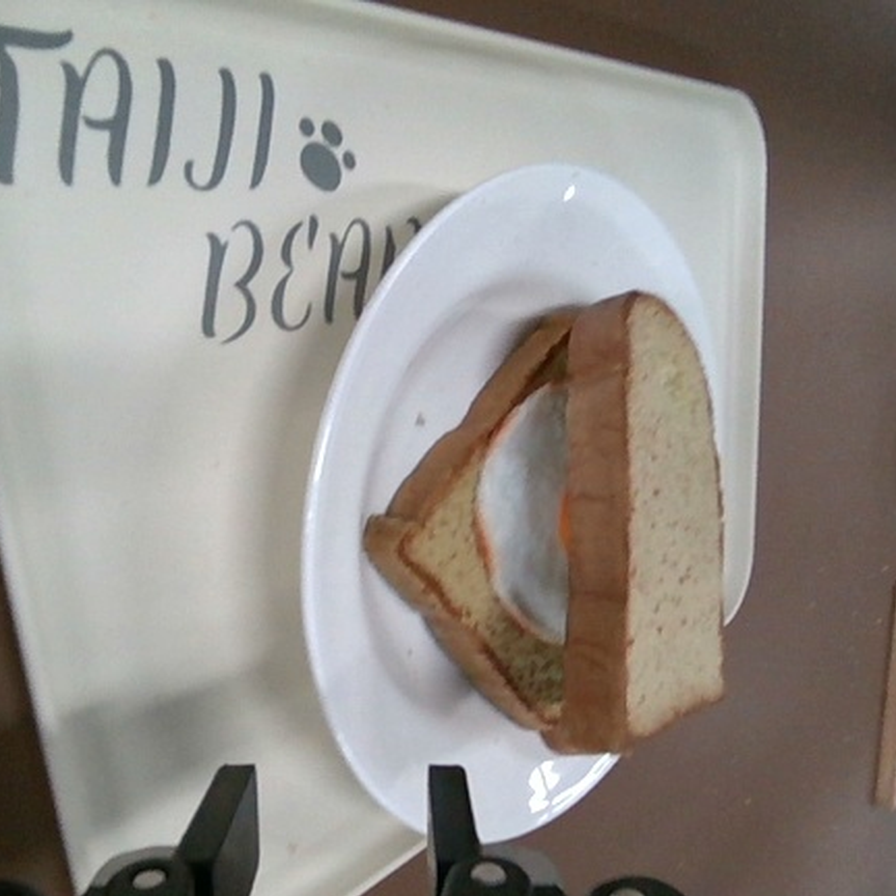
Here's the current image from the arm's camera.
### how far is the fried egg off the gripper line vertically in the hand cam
5.2 centimetres up

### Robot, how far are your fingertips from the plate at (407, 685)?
10.3 centimetres

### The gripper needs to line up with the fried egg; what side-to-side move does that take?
5.3 centimetres to the right

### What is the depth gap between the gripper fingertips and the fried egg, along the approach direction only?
10.8 centimetres

